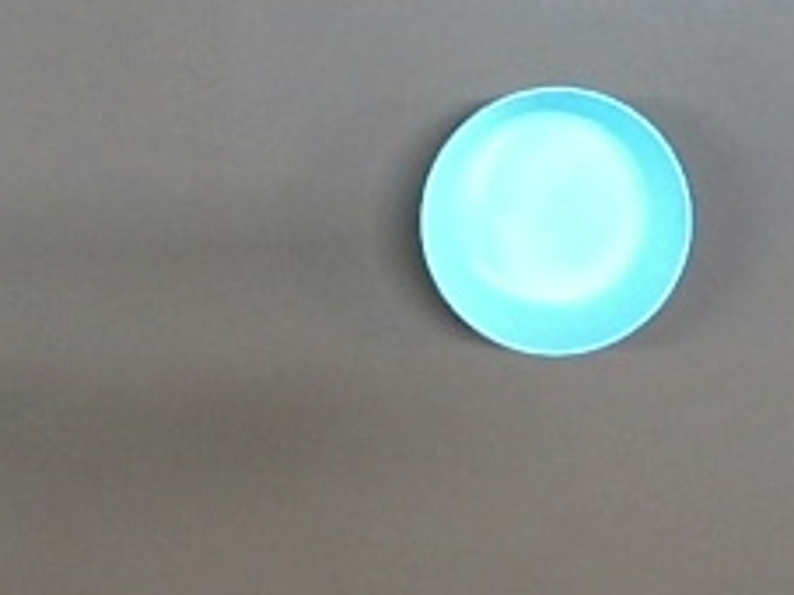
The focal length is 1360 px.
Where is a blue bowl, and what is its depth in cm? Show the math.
Position in the image: (561, 222)
Edge pixels: (421, 222), (694, 222)
Size in pixels = 694 − 421 = 273 px
Actual size ≈ 12.4 cm
Depth = focal length × actual size ÷ size in pixels = 1360 × 12.4 ÷ 273 = 61.8 cm
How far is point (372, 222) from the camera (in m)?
0.65
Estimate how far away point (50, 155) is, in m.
0.65
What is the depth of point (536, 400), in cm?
65.6
